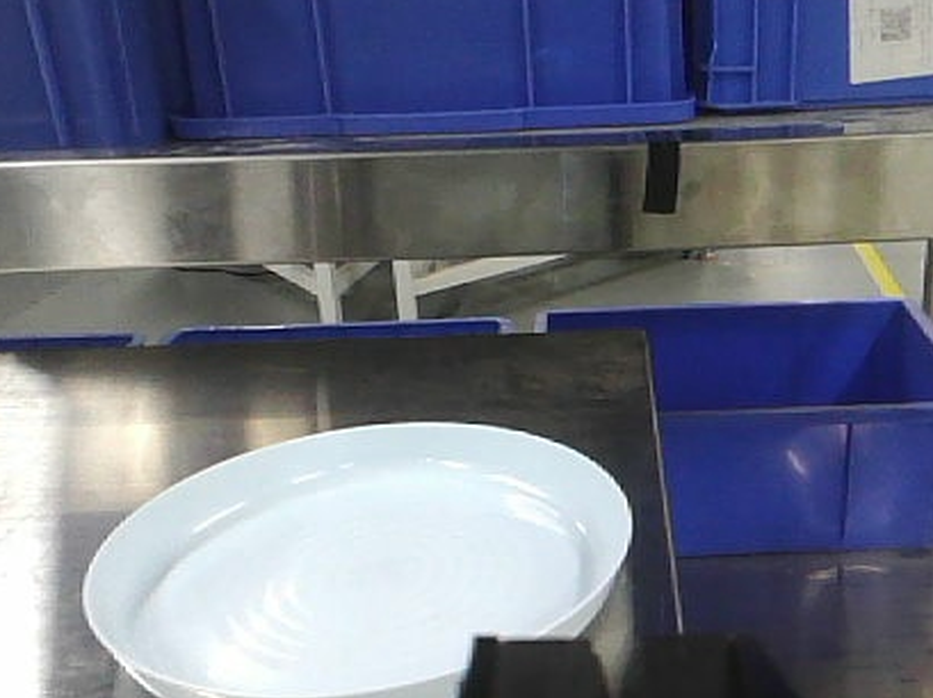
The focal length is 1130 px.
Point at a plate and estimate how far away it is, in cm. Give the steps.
Pixel: (313, 582)
Endpoints: (93, 630), (630, 523)
Size in pixels = sqrt((630 - 93)**2 + (630 - 523)**2) = 548 px
Real size ~ 17.5 cm
Depth = focal length * real size / size in pixels = 1130 * 17.5 / 548 = 36.1 cm
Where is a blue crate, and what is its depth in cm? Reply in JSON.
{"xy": [820, 423], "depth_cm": 108.8}
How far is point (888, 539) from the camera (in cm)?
114.2
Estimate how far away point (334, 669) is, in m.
0.353
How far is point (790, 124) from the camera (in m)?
0.660
